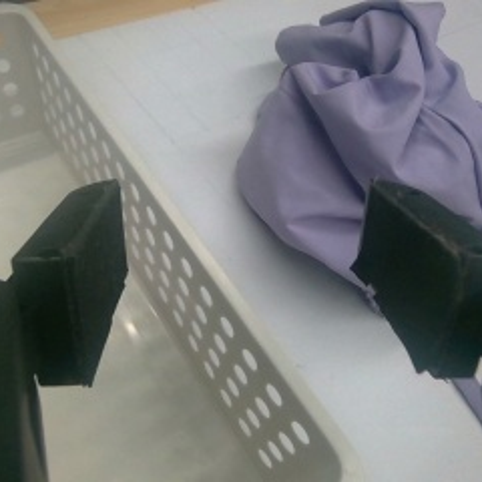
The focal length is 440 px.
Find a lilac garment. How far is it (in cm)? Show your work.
Position in the image: (372, 115)
Endpoints: (244, 192), (467, 91)
Size in the image = sqrt((467 - 244)^2 + (192 - 91)^2) = 245 px
Actual size: about 13.2 cm
Distance from the camera = focal length * actual size / size in the image = 440 * 13.2 / 245 = 23.7 cm
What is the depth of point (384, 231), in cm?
9.7
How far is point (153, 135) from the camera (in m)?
0.317
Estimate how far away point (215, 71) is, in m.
0.370
